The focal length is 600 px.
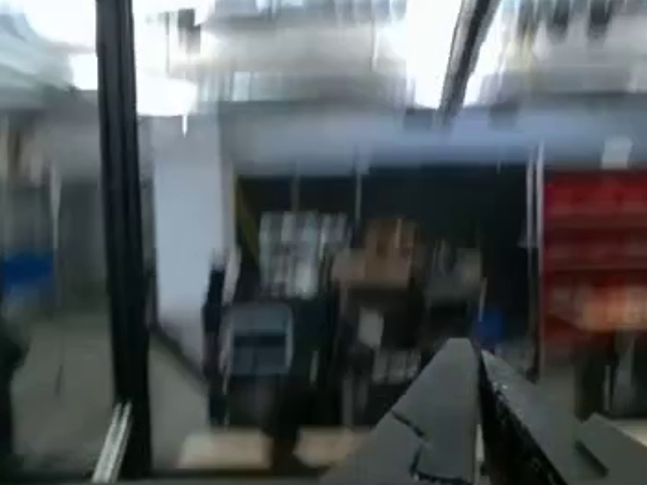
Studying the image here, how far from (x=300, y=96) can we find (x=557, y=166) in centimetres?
187.1

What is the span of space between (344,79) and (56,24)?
181.6 centimetres

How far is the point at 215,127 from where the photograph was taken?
14.501 ft

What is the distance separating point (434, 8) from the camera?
3.585 m

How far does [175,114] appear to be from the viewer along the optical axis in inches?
174.87

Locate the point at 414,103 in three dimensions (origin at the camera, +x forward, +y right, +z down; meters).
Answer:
(4.179, 0.658, -0.983)

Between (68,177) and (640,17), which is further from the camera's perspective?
(68,177)

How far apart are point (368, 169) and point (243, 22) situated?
4.006 ft

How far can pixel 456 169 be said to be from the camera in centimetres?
403.6

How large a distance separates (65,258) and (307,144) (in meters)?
1.909

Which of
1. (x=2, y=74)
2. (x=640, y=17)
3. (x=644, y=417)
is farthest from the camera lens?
(x=2, y=74)

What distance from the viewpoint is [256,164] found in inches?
169.21

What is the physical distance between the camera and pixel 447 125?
4108 mm

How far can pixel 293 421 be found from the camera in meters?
2.717

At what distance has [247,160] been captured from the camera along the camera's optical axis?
4.319m

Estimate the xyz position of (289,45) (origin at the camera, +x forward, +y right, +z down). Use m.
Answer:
(3.892, -0.199, -1.264)

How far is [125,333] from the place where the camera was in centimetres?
75.2

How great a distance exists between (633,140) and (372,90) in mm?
1851

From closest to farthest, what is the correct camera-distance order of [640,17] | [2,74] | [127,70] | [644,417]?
[127,70]
[644,417]
[640,17]
[2,74]

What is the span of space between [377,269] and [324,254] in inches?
11.23

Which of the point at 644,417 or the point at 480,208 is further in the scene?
the point at 480,208

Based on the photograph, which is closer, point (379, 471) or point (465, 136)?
point (379, 471)

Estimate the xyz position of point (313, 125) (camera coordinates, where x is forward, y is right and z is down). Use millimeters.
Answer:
(4281, -52, -826)
